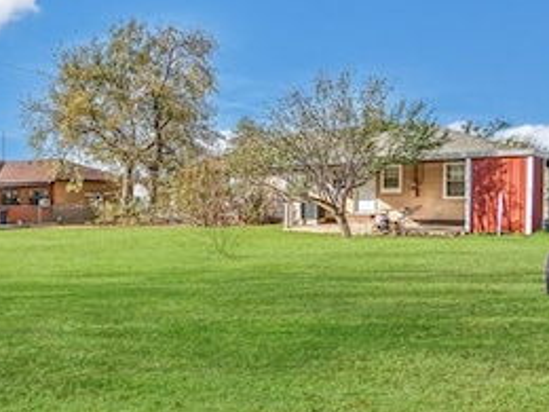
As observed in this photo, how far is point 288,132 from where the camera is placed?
23.9 meters

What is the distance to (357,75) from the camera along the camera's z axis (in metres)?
23.3

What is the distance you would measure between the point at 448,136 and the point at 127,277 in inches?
703

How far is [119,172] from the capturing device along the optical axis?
3930cm

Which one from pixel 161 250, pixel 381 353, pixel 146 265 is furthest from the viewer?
pixel 161 250

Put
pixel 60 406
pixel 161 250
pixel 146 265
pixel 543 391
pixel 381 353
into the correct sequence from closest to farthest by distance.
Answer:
pixel 60 406 → pixel 543 391 → pixel 381 353 → pixel 146 265 → pixel 161 250

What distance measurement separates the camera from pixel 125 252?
54.4 feet

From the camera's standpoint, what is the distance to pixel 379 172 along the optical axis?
2393cm

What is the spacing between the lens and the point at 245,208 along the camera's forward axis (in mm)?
29196

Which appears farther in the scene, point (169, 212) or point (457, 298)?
point (169, 212)

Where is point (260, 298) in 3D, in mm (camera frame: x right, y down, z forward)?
(-205, 1148, 8886)

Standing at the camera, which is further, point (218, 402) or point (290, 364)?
point (290, 364)

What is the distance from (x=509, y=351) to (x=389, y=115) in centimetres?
1769

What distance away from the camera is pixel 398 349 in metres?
6.16

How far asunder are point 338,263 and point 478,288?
3835 mm

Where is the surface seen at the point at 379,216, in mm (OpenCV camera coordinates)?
(3457, 380, 25935)

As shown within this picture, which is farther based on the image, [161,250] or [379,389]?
[161,250]

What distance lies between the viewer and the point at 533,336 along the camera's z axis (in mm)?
6858

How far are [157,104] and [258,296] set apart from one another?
30.4 m

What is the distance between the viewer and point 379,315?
7825 mm

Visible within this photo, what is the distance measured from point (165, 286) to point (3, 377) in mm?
5217

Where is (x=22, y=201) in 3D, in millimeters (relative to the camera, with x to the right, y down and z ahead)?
(-15609, -251, 42034)

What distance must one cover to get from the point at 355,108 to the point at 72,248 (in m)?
10.2
